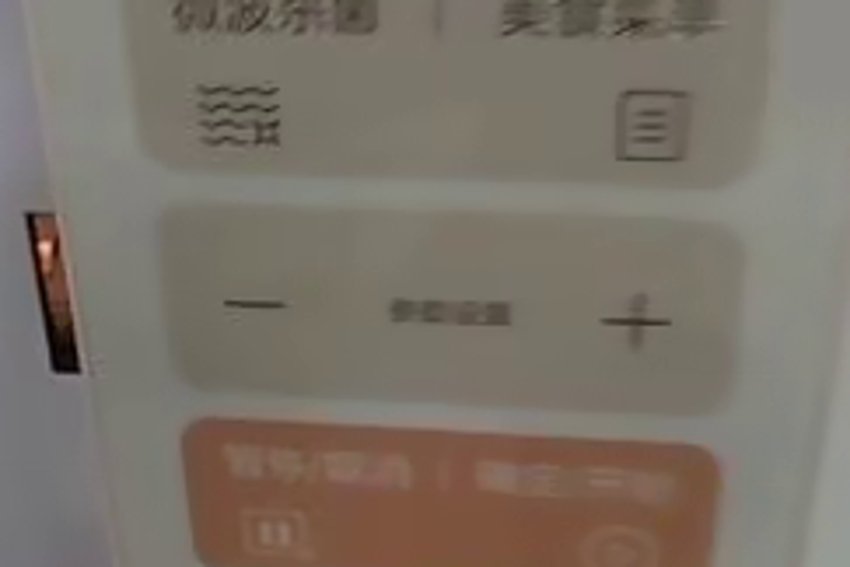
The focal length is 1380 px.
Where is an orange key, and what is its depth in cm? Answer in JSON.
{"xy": [449, 512], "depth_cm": 15.5}
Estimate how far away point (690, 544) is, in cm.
15.2
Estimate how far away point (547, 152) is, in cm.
13.0
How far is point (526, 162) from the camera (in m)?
0.13
